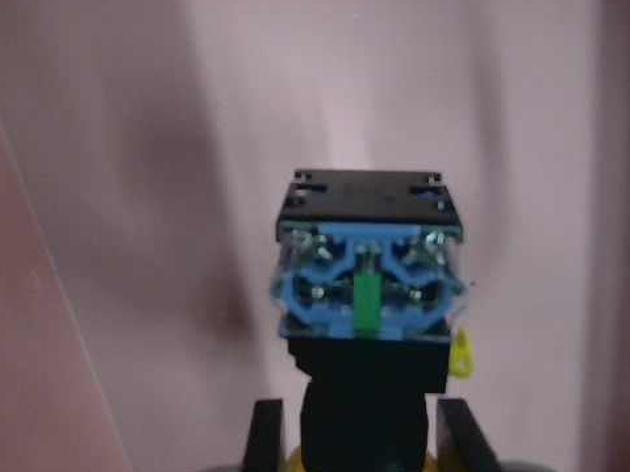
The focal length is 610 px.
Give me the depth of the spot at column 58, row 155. 6.6 in
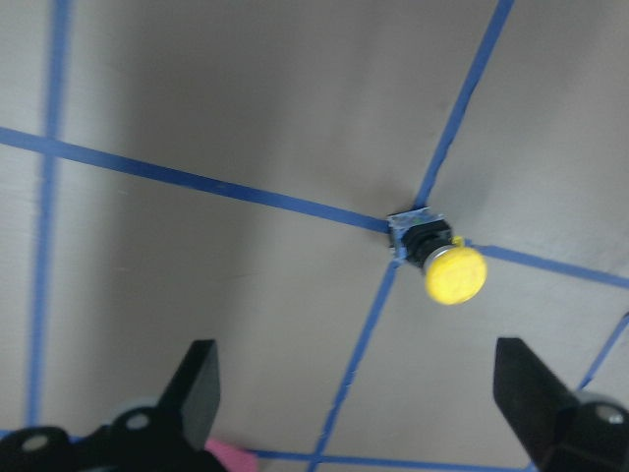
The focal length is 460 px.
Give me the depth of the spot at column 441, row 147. 12.3 in
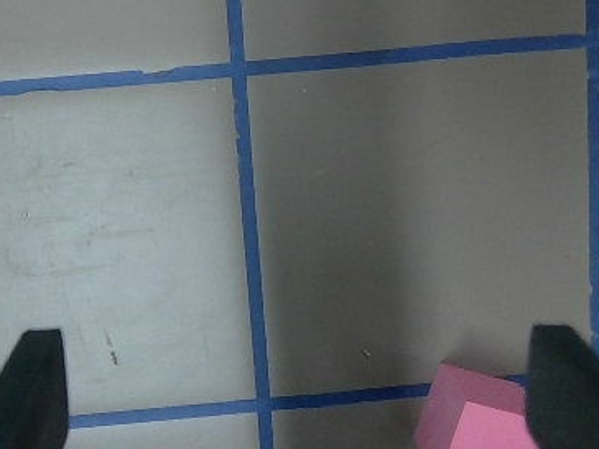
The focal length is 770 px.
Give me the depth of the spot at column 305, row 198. 20.7 in
